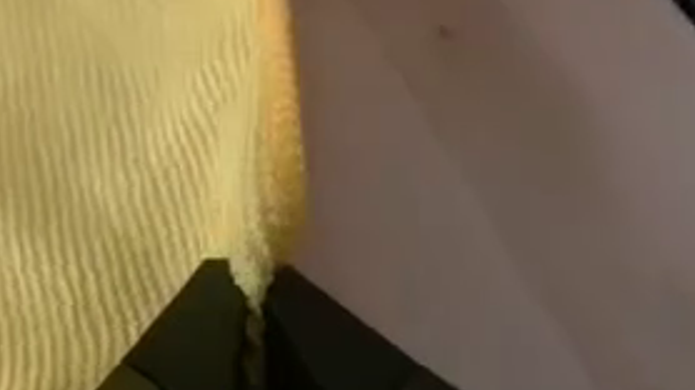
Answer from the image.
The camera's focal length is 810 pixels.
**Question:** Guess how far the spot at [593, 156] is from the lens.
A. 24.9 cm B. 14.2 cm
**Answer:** B.

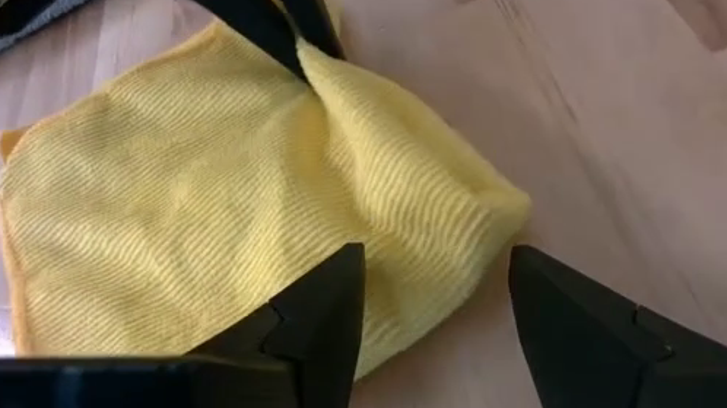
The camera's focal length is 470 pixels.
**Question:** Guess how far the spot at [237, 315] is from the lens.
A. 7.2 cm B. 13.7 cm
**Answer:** B.

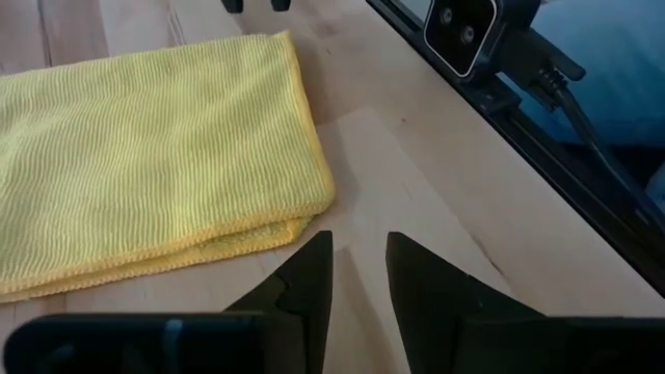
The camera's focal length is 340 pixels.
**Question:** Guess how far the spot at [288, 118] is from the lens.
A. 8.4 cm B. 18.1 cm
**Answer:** B.

